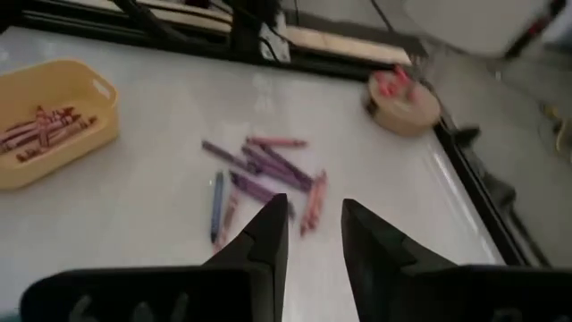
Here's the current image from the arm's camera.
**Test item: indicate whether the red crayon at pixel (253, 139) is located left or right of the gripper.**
Left

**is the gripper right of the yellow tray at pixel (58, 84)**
Yep

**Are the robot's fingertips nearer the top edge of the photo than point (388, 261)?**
Yep

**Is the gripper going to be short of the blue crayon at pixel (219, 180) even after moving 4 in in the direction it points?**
Yep

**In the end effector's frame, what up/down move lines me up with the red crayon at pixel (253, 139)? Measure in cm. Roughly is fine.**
6 cm down

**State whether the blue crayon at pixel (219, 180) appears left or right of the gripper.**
Left

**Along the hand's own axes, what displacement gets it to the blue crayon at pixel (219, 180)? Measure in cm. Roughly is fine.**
10 cm left, 9 cm down and 23 cm forward

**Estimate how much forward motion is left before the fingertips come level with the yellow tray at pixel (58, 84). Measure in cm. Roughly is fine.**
26 cm

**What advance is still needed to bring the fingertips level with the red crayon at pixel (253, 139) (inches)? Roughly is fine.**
12 in

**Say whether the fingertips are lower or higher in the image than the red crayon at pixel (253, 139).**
Lower

